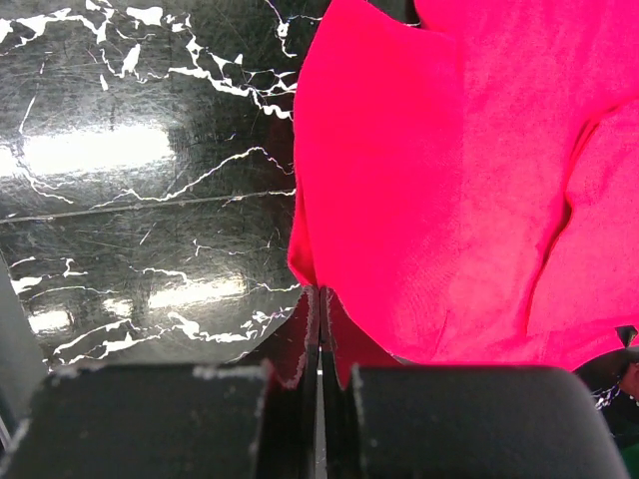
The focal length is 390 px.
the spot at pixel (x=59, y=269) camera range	19.9 cm
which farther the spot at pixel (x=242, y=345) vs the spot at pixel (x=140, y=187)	The spot at pixel (x=242, y=345)
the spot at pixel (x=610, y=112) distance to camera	25.1 cm
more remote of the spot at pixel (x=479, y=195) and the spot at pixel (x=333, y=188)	The spot at pixel (x=479, y=195)
